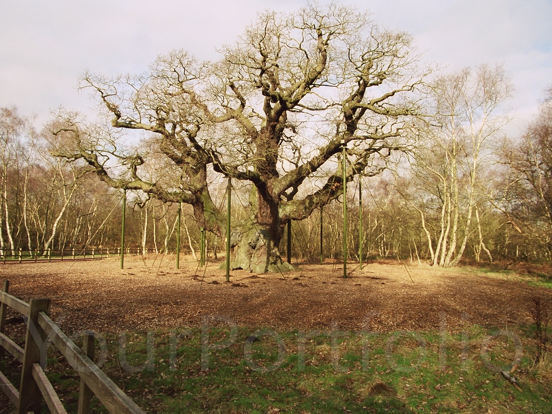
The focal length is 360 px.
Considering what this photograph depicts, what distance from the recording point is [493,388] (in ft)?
16.3

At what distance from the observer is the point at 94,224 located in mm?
35398

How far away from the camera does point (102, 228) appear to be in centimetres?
3472

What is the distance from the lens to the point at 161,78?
1462 cm

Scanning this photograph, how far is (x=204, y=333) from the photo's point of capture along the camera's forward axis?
20.0 feet

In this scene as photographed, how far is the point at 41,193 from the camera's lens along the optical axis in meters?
26.7

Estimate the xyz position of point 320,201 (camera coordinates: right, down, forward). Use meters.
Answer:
(2.03, -0.27, 16.34)

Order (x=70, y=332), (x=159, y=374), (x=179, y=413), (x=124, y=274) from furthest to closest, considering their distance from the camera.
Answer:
(x=124, y=274) → (x=70, y=332) → (x=159, y=374) → (x=179, y=413)

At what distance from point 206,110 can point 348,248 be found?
16.5 m

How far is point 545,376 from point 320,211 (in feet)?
40.8

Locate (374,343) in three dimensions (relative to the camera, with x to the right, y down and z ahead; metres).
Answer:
(1.66, 2.31, 6.11)

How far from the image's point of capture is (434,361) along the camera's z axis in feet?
18.3

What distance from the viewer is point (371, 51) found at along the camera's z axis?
566 inches

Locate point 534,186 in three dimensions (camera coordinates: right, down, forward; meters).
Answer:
(11.39, -0.89, 16.21)

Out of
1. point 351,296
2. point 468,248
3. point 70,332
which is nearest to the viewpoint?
point 70,332

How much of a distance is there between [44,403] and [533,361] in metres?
6.64

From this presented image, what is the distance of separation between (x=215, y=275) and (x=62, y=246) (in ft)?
68.3

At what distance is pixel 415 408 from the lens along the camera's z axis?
442 centimetres

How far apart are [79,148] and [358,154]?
1183cm

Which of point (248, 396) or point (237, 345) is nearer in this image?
point (248, 396)

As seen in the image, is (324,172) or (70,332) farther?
(324,172)

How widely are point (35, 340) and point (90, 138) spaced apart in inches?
558
